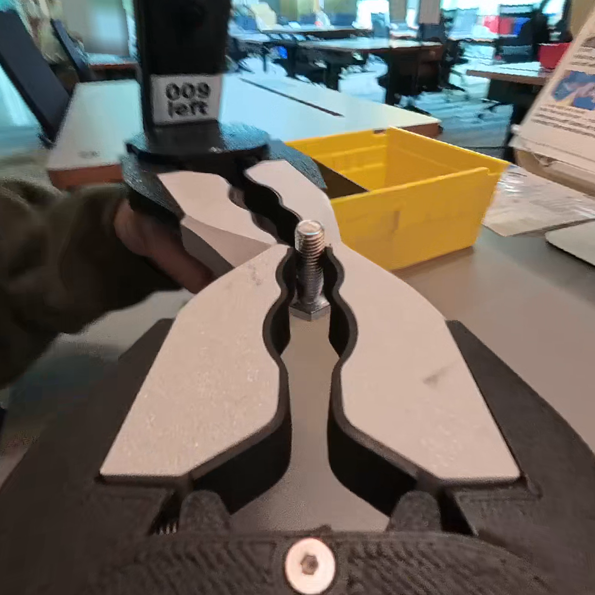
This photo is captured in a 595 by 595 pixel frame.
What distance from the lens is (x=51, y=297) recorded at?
27.0 centimetres

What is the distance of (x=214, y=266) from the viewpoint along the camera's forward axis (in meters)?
0.160

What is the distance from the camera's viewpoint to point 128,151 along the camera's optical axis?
0.713ft

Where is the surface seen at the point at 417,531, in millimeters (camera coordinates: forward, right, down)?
(58, 16, 31)

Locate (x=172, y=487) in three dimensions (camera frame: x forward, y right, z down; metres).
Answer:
(0.065, -0.019, 0.028)

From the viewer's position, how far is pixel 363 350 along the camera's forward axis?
0.087 meters

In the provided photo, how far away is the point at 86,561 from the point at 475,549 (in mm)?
49

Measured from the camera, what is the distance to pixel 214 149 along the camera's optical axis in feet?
0.678

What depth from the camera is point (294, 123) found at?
2.928 feet

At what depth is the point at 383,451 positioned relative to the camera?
2.70 inches

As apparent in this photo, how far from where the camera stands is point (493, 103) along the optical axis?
4739mm

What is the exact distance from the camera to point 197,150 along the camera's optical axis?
205mm

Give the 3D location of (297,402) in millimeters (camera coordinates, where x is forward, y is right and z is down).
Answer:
(308, 0, 75)
